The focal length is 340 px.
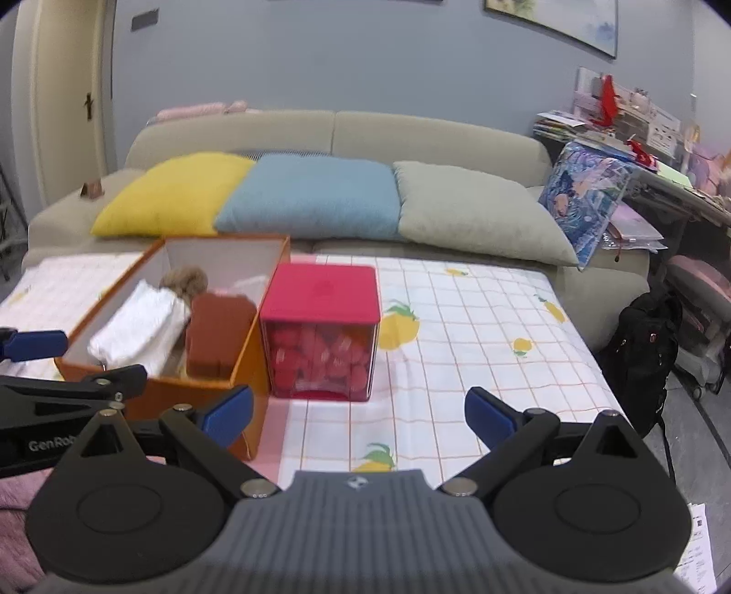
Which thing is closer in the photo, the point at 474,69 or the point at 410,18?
the point at 410,18

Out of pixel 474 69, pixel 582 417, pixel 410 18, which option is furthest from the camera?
pixel 474 69

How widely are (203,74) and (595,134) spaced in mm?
1727

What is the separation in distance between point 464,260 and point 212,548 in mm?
784

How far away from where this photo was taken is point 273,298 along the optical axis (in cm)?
34.8

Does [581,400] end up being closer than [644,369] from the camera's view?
Yes

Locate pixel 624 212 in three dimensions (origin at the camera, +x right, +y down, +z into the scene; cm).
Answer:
(86.4, -31.3, 84.3)

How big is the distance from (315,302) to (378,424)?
150 mm

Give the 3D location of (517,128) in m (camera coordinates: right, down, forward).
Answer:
(0.754, -0.865, 1.363)

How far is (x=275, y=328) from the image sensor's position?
33.9cm

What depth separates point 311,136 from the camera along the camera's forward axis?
124.9 centimetres

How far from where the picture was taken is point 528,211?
75.5 cm

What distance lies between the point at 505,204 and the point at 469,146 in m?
0.653

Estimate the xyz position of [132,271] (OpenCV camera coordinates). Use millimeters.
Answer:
(-314, -49, 393)

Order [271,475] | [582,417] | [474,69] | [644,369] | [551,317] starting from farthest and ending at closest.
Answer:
[474,69] > [644,369] > [551,317] > [582,417] > [271,475]

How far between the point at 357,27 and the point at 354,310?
1474 mm

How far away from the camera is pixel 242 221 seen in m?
0.704

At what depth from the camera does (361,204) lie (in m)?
0.731

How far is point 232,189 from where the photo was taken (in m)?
0.790

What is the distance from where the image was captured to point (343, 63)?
1235 millimetres

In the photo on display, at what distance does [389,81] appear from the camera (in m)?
1.277

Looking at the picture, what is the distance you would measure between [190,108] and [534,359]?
1.693 m

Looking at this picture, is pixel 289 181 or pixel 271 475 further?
pixel 289 181
